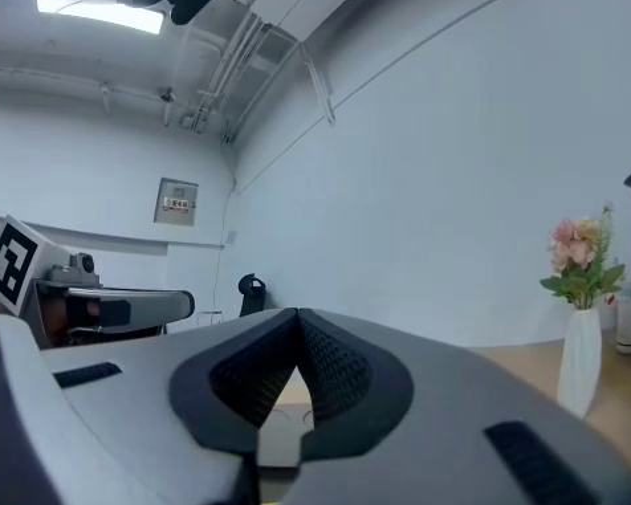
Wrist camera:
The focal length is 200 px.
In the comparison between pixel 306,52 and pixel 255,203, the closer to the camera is pixel 306,52.
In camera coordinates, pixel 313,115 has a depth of 1.27 metres.
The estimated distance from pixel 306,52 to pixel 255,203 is 1.51 metres.
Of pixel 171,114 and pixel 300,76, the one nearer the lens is pixel 300,76.
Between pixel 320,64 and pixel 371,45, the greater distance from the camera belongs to pixel 320,64.
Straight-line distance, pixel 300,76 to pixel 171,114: 1.72 metres.
